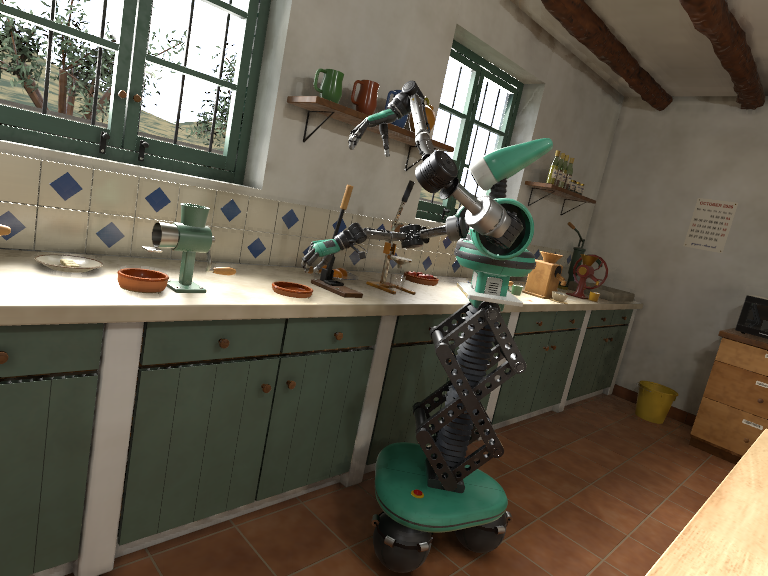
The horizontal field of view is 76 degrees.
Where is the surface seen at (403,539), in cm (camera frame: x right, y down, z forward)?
(6.6, 85.0, 167.3)

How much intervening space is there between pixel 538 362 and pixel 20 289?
2.785 meters

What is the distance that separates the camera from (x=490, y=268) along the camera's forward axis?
5.384ft

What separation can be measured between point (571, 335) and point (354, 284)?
189.5cm

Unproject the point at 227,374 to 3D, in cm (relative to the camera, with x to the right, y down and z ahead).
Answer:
(-50.8, 28.1, 160.8)

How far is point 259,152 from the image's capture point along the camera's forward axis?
2.221 meters

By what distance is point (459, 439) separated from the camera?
182.4 cm

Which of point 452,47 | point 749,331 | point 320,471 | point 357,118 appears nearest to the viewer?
point 320,471

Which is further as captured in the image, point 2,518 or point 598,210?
point 598,210

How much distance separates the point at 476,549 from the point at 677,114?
3928mm

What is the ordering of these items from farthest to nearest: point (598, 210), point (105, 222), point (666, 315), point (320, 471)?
point (598, 210)
point (666, 315)
point (320, 471)
point (105, 222)

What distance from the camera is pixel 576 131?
400.2 centimetres

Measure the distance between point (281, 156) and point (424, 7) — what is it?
1.149m

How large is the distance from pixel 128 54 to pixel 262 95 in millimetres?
546

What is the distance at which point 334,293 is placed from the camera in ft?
6.547

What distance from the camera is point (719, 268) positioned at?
390.1 centimetres

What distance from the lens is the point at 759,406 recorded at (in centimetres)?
324.2

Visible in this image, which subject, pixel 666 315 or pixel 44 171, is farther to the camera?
pixel 666 315

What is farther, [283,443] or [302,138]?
[302,138]

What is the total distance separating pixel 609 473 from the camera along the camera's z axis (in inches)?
112.81

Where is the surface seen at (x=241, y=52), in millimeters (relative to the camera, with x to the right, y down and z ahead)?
(-621, -1026, 2156)

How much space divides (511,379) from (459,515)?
4.612ft

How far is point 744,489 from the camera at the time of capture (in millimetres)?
1168
